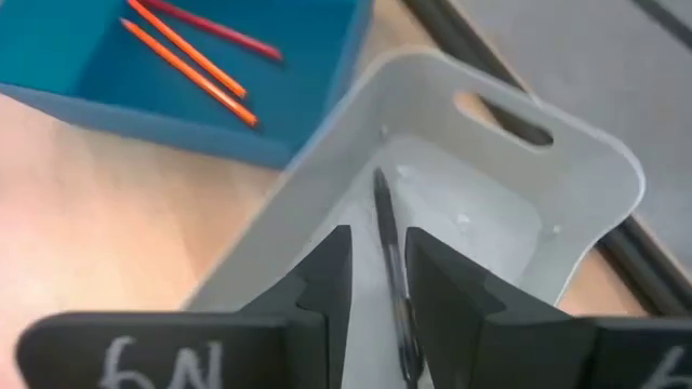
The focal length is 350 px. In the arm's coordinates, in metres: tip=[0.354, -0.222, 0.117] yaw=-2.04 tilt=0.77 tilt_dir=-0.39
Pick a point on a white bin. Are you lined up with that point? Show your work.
White bin: pixel (541, 172)
Where the gripper would land if lowered vertically: (377, 299)
Error right in the image ≈ 0.100 m
Error up in the image ≈ 0.068 m
Image right, in the arm's axes = (cos(yaw), sin(yaw)) = (cos(-2.04), sin(-2.04)) = (-0.452, -0.892)
Image up, in the arm's axes = (-sin(yaw), cos(yaw)) = (0.892, -0.452)
Move = error right × image right + error up × image up = 0.100 × (-0.452, -0.892) + 0.068 × (0.892, -0.452) = (0.015, -0.120) m
Goal = tip + move = (0.354, -0.222) + (0.015, -0.120) = (0.369, -0.342) m
Length of the move = √(0.015² + (-0.120)²) = 0.121 m
Lined up (within 0.02 m)? 0.121 ≥ 0.02, so no
